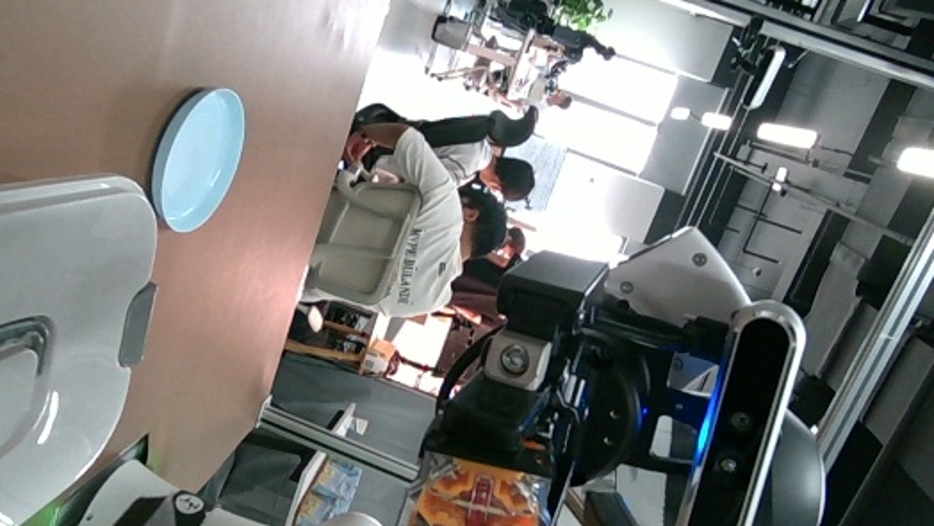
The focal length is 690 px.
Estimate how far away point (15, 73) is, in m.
0.529
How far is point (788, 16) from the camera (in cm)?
135.5
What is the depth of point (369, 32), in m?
1.389
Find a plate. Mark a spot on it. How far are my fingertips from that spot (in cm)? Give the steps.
Where the fingertips would meet: at (384, 507), depth ≈ 16.4 cm
Plate: at (202, 141), depth ≈ 84.1 cm
Ahead = object depth - fingertip depth = 84.1 - 16.4 = 67.7 cm
Right of the fingertips ≈ -26.5 cm
Down from the fingertips ≈ -19.0 cm
Straight-line distance = sqrt(ahead^2 + right^2 + down^2) = sqrt(67.7^2 + (-26.5)^2 + (-19.0)^2) = 75.1 cm
